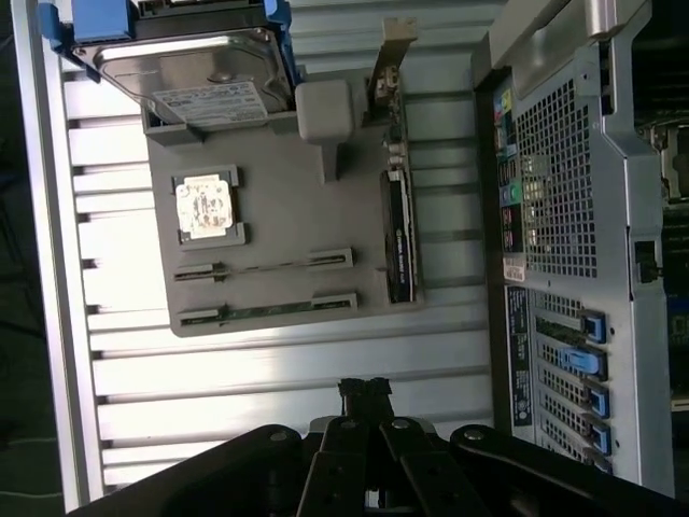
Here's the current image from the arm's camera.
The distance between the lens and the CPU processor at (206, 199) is 33.9 centimeters.
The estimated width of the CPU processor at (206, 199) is 5.0 centimeters.
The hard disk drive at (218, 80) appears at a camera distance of 24.8 centimeters.
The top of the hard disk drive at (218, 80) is 15.2 centimeters above the table.
